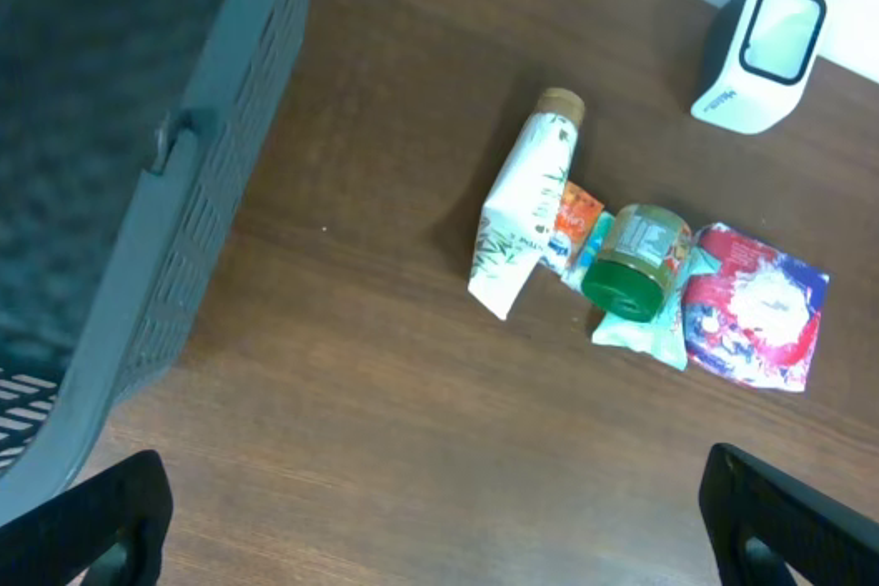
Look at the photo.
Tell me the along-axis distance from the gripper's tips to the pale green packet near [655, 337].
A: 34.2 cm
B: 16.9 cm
A
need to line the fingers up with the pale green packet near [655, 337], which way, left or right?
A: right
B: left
A
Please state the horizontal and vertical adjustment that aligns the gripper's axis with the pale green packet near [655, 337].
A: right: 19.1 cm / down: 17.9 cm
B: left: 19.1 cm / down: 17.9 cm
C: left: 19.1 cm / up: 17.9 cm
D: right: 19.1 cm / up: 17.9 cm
A
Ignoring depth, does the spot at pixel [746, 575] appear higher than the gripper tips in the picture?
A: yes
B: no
B
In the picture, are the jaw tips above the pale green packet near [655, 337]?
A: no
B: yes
A
